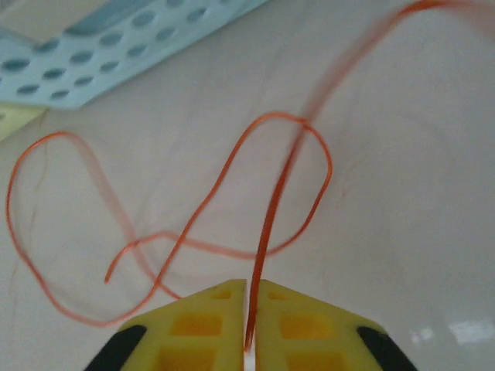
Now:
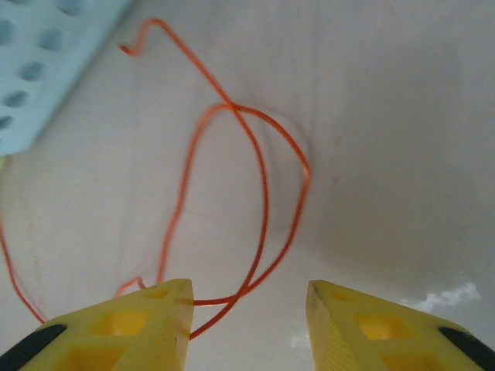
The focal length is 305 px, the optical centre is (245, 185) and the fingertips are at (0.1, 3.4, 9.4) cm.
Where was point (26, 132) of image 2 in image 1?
[90, 93]
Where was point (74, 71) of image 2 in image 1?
[158, 59]
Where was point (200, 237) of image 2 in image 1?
[222, 219]
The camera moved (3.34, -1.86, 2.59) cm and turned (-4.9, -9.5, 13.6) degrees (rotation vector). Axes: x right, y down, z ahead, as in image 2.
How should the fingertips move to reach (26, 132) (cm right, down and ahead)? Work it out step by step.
In image 1: (90, 93)
Lens distortion: small
With the camera's turn undone = (90, 93) rotated by (4.9, 9.5, -13.6) degrees = (127, 104)
Parallax in x = 127 - 26 = 101 px
Pixels from centre = 127 - 245 = -118 px
Depth = (focal length * move right - pixels from centre * move ahead) / parallax = (305 * 3.34 - (-118) * 2.59) / 101 = (1018.7 - (-305.62)) / 101 = 1324.32 / 101 = 13.1 cm
Right of the camera = (x - centre x) * depth / focal length = (26 - 245) * 13.1 / 305 = -9.4 cm
Down from the camera = (y - centre y) * depth / focal length = (132 - 185) * 13.1 / 305 = -2.3 cm
From the fingertips = (right, down, depth) - fingertips = (-9.4, -2.3, 13.1) - (0.1, 3.4, 9.4) = (-9.5, -5.7, 3.7) cm
Between the fingers? no
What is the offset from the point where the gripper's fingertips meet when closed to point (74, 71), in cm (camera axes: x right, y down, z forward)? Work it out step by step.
In image 1: (158, 59)
Lens distortion: small
With the camera's turn undone = (158, 59) rotated by (4.9, 9.5, -13.6) degrees = (178, 52)
Parallax in x = 178 - 74 = 104 px
Pixels from centre = 178 - 245 = -67 px
Depth = (focal length * move right - pixels from centre * move ahead) / parallax = (305 * 3.34 - (-67) * 2.59) / 104 = (1018.7 - (-173.53)) / 104 = 1192.23 / 104 = 11.5 cm
Right of the camera = (x - centre x) * depth / focal length = (74 - 245) * 11.5 / 305 = -6.4 cm
Down from the camera = (y - centre y) * depth / focal length = (71 - 185) * 11.5 / 305 = -4.3 cm
From the fingertips = (right, down, depth) - fingertips = (-6.4, -4.3, 11.5) - (0.1, 3.4, 9.4) = (-6.5, -7.7, 2.1) cm
Between the fingers? no
